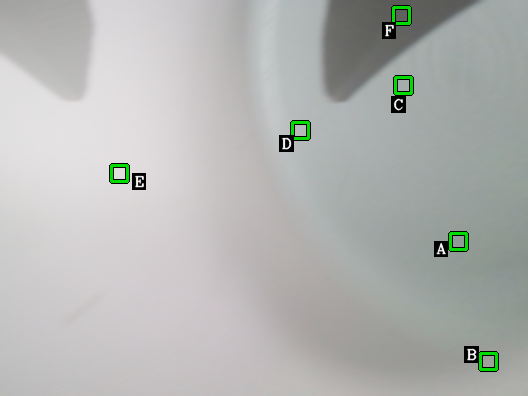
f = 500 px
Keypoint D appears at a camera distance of 19 centimeters.
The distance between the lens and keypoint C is 21 centimeters.
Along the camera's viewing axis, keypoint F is 8 centimeters out.
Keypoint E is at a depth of 17 centimeters.
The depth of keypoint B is 22 centimeters.
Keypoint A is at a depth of 21 centimeters.
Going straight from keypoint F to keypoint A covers 15 centimeters.
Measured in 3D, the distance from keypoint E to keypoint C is 12 centimeters.
